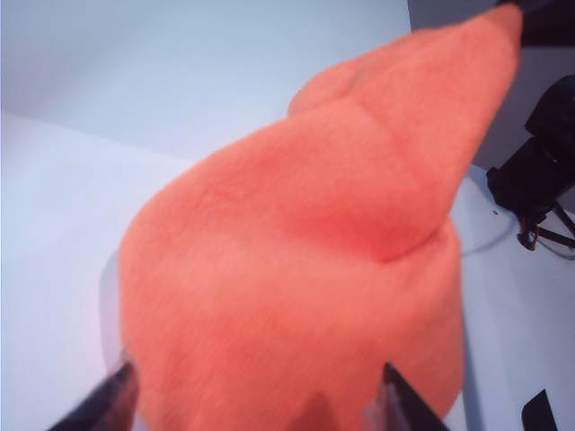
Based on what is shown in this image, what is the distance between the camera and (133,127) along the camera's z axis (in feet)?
0.806

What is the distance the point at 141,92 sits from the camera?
270mm

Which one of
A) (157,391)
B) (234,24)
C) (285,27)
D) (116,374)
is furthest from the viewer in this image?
(285,27)

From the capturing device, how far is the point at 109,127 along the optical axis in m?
0.237

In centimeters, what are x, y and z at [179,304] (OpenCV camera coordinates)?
(-4.3, 3.3, 15.3)

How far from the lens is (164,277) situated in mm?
158

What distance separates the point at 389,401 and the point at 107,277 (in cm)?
13.8

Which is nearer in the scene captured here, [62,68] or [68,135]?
[68,135]

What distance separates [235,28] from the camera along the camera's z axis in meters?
0.387

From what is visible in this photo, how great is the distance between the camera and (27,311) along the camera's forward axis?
6.21 inches

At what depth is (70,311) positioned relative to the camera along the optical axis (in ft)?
0.541

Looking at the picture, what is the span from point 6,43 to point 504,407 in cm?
36.6

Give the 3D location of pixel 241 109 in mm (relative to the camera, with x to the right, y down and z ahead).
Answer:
(-41, -81, 308)

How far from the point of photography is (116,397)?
84 millimetres

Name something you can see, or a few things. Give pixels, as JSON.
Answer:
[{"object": "cloth", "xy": [315, 270]}]

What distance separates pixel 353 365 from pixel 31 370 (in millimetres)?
117

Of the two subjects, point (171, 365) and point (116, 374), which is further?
point (171, 365)

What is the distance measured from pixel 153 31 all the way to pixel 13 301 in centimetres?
24.2
